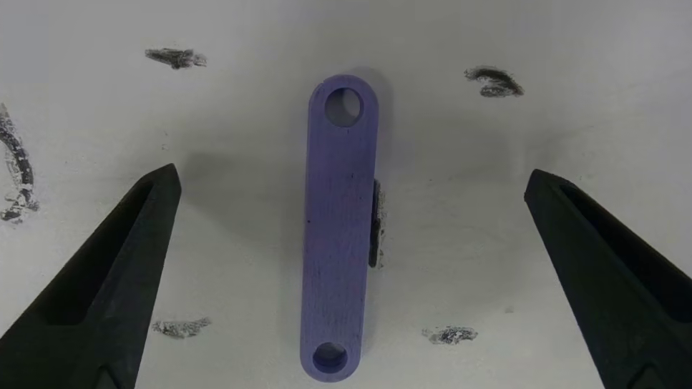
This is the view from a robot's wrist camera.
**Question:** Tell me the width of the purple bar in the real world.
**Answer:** Around 19 mm.

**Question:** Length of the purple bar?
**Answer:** Around 87 mm.

